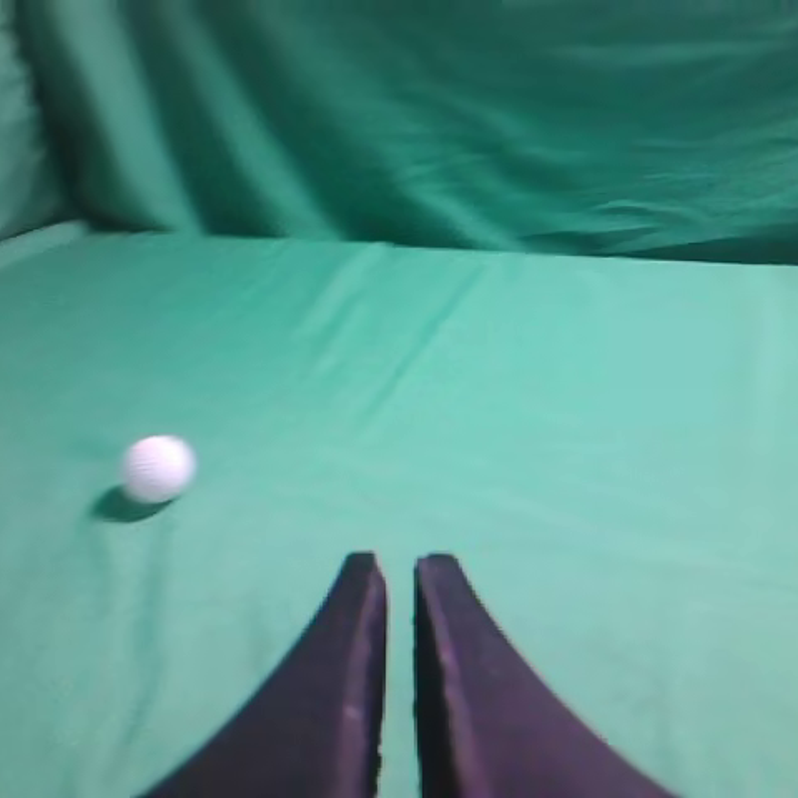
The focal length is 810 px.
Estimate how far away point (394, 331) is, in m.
0.638
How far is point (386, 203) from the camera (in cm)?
78.9
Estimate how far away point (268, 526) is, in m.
0.468
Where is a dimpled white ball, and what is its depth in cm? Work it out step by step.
Position in the image: (157, 464)
Edge pixels: (123, 469), (195, 469)
Span in the image = 195 - 123 = 72 px
Actual span ≈ 4.1 cm
Depth = focal length × actual span / span in the image = 810 × 4.1 / 72 = 46.1 cm
